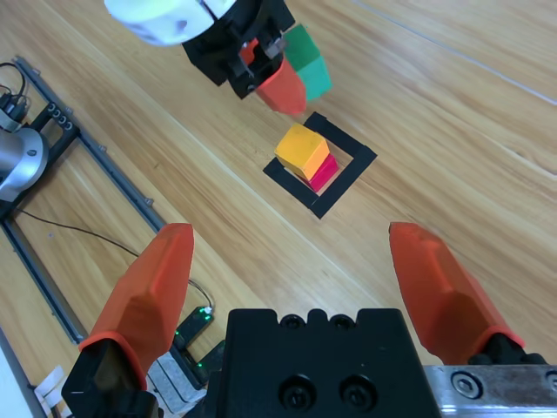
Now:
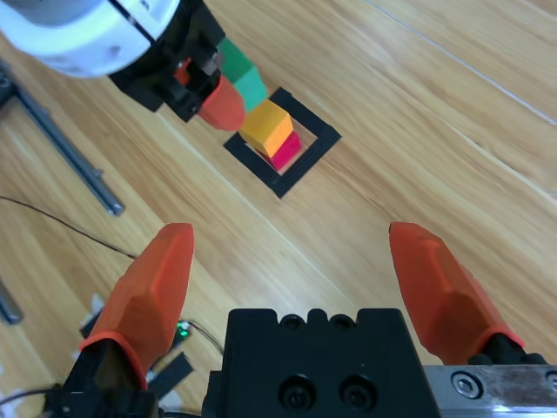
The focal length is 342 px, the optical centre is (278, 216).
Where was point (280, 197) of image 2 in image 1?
[320, 217]
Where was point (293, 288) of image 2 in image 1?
[337, 306]
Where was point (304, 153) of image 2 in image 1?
[341, 174]
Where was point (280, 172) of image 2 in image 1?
[319, 193]
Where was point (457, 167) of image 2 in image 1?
[498, 179]
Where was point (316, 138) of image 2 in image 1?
[352, 158]
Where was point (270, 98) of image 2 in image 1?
[305, 124]
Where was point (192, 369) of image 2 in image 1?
hidden
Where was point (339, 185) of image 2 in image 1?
[377, 202]
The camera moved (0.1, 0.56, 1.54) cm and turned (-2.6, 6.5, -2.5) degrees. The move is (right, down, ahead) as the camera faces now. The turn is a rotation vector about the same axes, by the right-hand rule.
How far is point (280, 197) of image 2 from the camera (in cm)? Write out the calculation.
Match in image 1: (320, 217)
Lens distortion: small
With the camera's turn undone = (320, 217) rotated by (2.6, -6.5, 2.5) degrees = (281, 202)
Shift in y = 202 − 197 = 5 px, too small to triangulate
Depth by eye ≈ 39.6 cm
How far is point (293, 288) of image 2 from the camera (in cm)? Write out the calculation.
Match in image 1: (337, 306)
Lens distortion: small
With the camera's turn undone = (337, 306) rotated by (2.6, -6.5, 2.5) degrees = (294, 290)
Shift in y = 290 − 288 = 2 px, too small to triangulate
Depth by eye ≈ 37.4 cm
